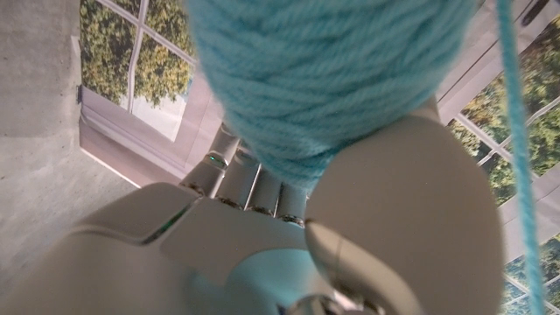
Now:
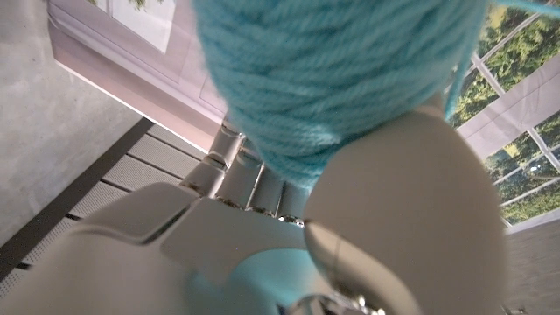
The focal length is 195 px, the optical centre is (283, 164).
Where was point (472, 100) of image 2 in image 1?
[499, 184]
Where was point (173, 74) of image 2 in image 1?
[180, 159]
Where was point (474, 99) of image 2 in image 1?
[502, 183]
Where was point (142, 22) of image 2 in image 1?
[156, 117]
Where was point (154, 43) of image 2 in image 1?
[165, 133]
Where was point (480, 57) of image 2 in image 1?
[498, 142]
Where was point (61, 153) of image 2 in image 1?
[72, 225]
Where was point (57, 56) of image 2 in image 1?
[82, 144]
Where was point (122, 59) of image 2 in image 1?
[136, 147]
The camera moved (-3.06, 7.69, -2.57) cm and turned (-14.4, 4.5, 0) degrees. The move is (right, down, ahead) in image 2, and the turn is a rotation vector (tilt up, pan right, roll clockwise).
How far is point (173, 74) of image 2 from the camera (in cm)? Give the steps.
In image 1: (180, 159)
Lens distortion: small, but non-square pixels can throw off triangulation
Depth by eye ~ 51.0 cm
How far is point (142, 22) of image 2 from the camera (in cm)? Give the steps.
In image 1: (156, 117)
Lens distortion: small, but non-square pixels can throw off triangulation
Depth by eye ~ 44.3 cm
